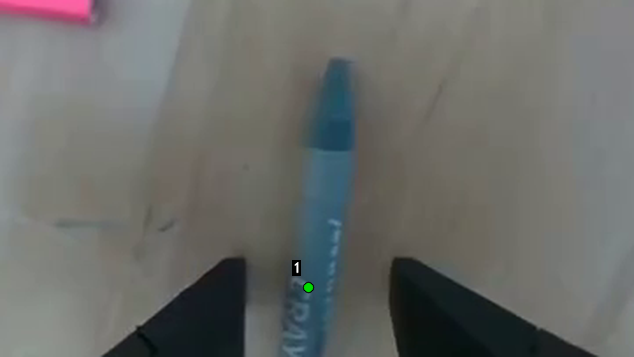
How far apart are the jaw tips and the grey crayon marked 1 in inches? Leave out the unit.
0.5
